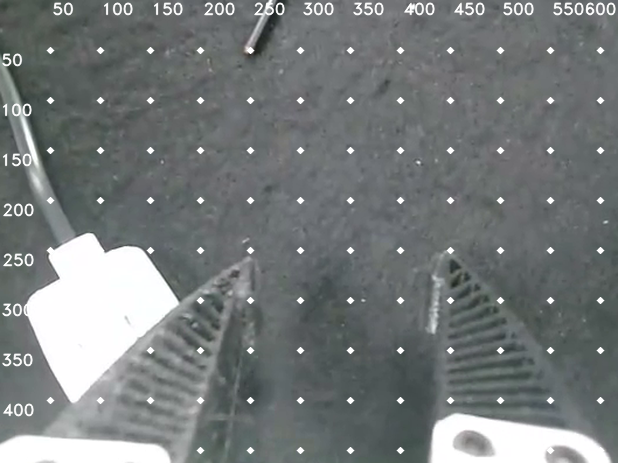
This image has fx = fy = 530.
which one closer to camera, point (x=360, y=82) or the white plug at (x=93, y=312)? The white plug at (x=93, y=312)
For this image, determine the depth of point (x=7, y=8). 14.1 centimeters
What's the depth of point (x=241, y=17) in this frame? 14.6 centimeters
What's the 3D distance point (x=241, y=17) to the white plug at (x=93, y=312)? 8.8 centimeters
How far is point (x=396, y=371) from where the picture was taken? 15.0 centimeters
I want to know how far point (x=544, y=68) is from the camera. 15.4 centimeters
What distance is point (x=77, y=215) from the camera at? 14.3 centimeters
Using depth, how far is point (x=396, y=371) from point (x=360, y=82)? 8.2 centimeters
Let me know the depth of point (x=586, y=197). 15.6 centimeters
